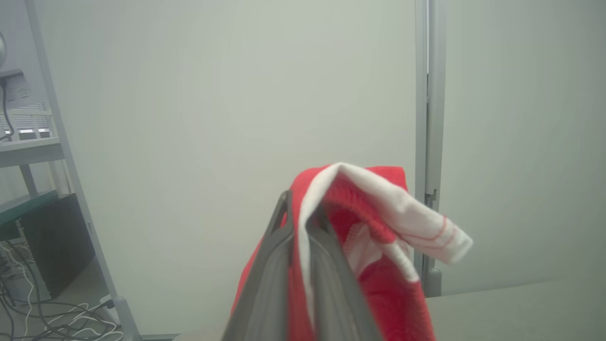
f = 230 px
Measured from the camera, the spot at pixel (350, 16) is 54.7 cm away.
Going straight from the spot at pixel (350, 16) to the spot at pixel (57, 54) covers 73.4 cm.
The distance from the camera to the spot at pixel (163, 140) is 59.9 cm.
Seen from the camera, the spot at pixel (525, 172) lies at a depth of 64.1 cm.
The camera sees the spot at pixel (180, 303) at a depth of 71.4 cm.
From the viewpoint of this photo, the spot at pixel (157, 153) is 60.6 cm away.
